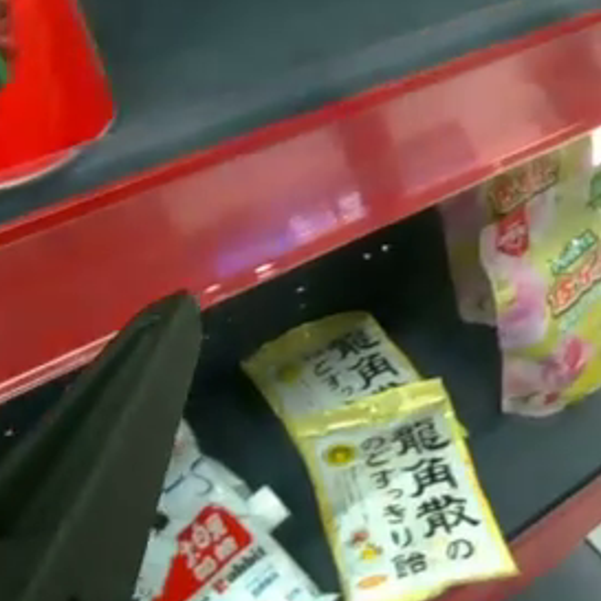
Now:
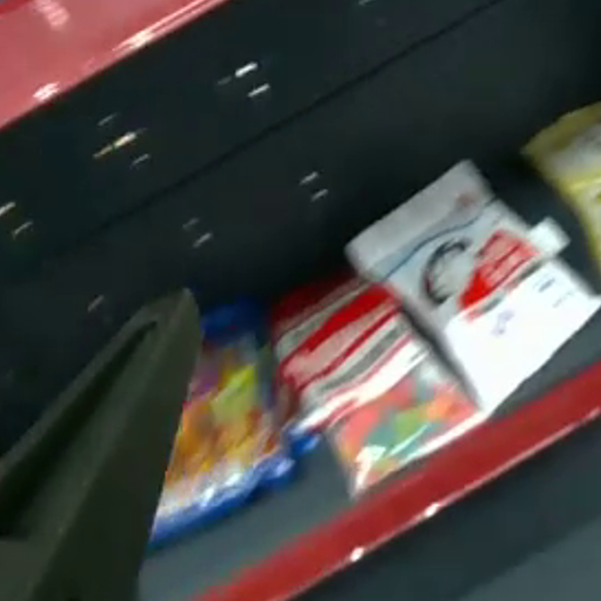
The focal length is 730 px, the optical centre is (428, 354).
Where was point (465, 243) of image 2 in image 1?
[165, 518]
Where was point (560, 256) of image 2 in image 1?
[283, 535]
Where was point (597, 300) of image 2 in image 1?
[325, 600]
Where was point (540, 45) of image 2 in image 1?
hidden
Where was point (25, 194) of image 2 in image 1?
out of view
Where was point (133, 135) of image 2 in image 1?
out of view
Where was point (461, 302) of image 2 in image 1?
out of view
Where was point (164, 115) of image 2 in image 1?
out of view
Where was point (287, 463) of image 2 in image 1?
out of view
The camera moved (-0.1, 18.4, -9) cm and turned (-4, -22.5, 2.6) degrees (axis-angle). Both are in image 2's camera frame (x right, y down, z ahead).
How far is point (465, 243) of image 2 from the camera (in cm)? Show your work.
Same point in image 1: (165, 518)
Lens distortion: small
Without the rotation = (165, 518) rotated by (4, 22.5, -2.6) degrees = (470, 462)
Shift in y = 462 - 243 = 219 px
Pixels from centre = 462 - 354 = 108 px
Depth = (focal length * move down - pixels from centre * move ahead) / shift = (730 * 18.4 - 108 * (-9)) / 219 = (13432 - (-972)) / 219 = 14404 / 219 = 65.8 cm
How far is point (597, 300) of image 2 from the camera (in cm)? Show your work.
Same point in image 1: (325, 600)
Lens distortion: small
Without the rotation = (325, 600) rotated by (4, 22.5, -2.6) degrees = (626, 547)
Shift in y = 547 - 300 = 247 px
Pixels from centre = 547 - 354 = 193 px
Depth = (focal length * move down - pixels from centre * move ahead) / shift = (730 * 18.4 - 193 * (-9)) / 247 = (13432 - (-1737)) / 247 = 15169 / 247 = 61.4 cm
